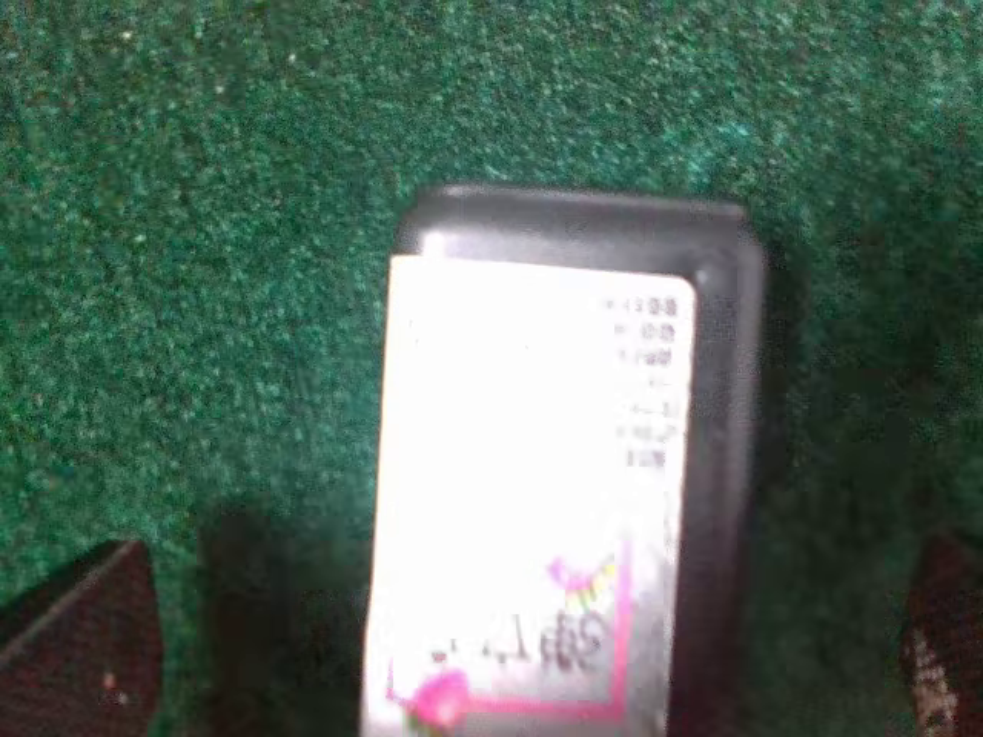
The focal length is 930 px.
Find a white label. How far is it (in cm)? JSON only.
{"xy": [538, 387], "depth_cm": 9.6}
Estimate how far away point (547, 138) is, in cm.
13.7
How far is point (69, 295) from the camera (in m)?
0.136
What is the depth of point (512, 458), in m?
0.096
